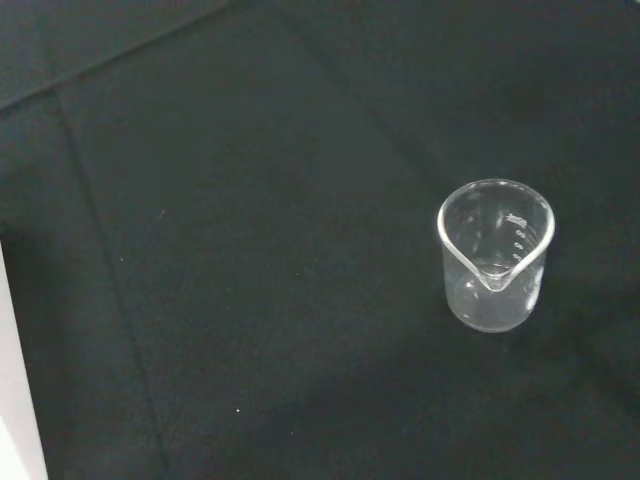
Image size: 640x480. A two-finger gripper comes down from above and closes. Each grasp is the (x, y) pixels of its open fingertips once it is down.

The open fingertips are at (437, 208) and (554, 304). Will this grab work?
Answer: Yes

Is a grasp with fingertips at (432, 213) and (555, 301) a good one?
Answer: Yes

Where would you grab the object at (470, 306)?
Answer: [[419, 245], [571, 258]]

